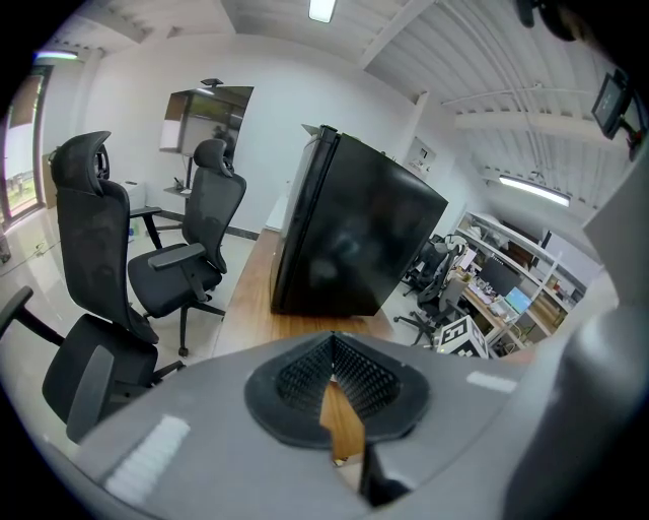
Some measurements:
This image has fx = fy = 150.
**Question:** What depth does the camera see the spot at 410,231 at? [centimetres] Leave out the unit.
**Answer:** 36.9

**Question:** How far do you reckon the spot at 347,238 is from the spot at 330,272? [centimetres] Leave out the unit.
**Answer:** 10.2

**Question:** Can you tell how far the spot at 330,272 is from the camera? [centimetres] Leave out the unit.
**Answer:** 39.2

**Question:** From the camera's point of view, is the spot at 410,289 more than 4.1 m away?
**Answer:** no

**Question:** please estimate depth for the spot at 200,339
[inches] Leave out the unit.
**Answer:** 30.6

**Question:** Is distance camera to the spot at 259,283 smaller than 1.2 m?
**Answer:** yes

